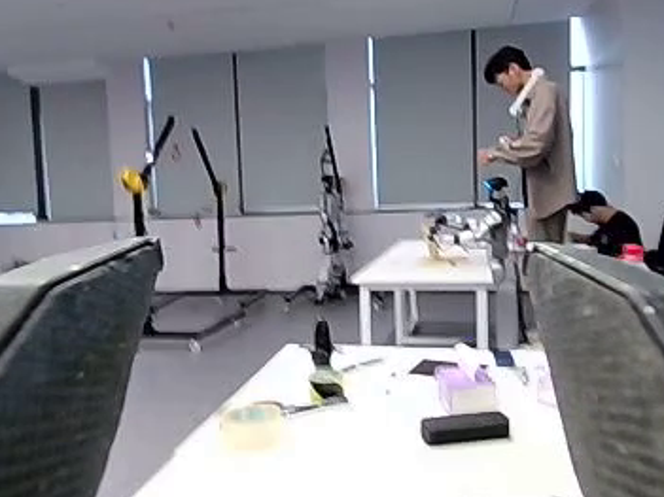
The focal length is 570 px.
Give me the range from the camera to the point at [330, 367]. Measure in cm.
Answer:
126.9 cm
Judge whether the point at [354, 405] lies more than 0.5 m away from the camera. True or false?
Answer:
true
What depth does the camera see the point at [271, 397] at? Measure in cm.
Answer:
118.0 cm
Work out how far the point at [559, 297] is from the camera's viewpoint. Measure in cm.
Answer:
8.6 cm
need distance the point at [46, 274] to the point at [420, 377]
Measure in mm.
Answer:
1258 mm
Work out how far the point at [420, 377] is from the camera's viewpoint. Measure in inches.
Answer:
50.2 in
